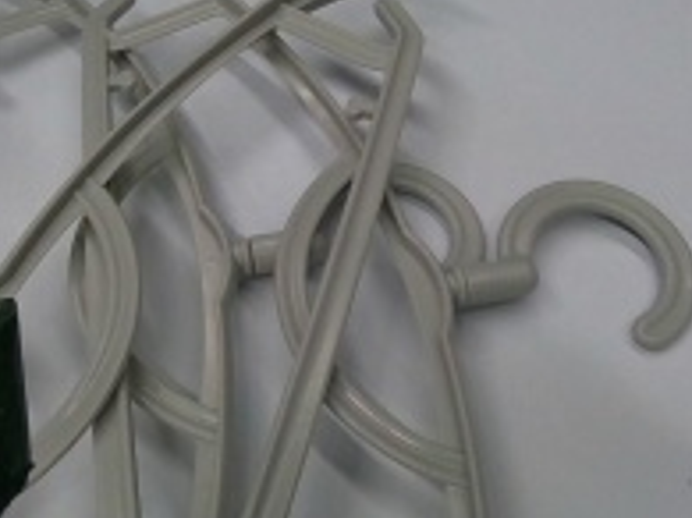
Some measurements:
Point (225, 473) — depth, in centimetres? 21.7
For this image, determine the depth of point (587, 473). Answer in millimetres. 218
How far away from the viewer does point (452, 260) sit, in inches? 10.2
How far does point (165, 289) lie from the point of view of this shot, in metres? 0.258
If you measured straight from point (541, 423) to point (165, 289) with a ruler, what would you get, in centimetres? 12.8
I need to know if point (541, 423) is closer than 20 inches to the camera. yes
